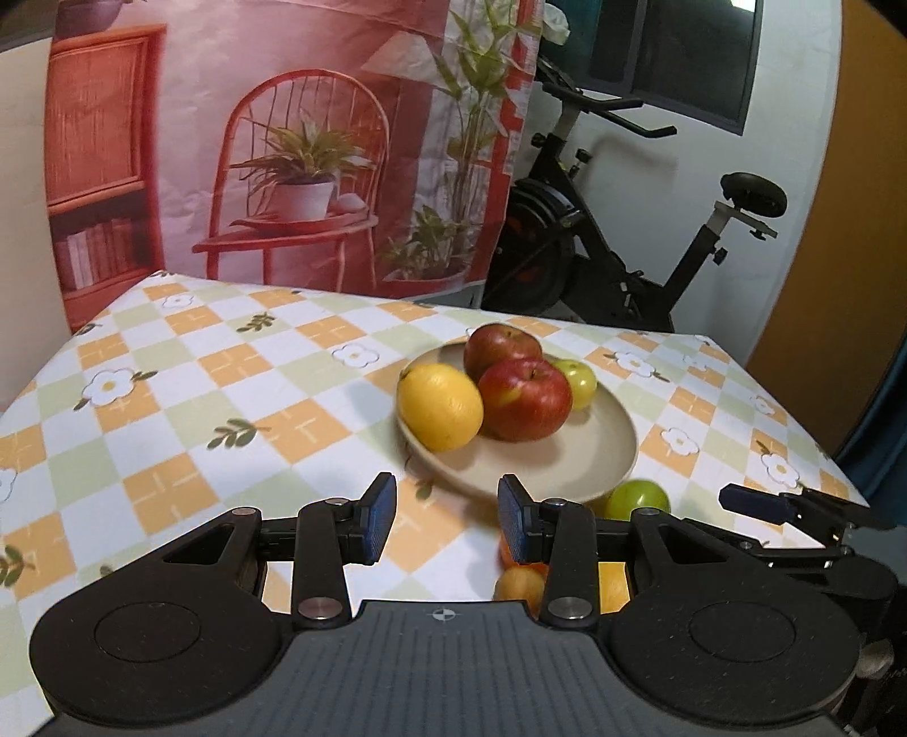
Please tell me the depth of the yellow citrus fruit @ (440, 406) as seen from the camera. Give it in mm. 272 mm
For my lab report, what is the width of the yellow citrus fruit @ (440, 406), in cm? 6.4 cm
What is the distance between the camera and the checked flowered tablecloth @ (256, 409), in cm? 30.6 cm
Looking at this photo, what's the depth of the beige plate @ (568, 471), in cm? 30.3 cm
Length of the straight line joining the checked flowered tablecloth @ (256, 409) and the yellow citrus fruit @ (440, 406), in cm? 14.7 cm
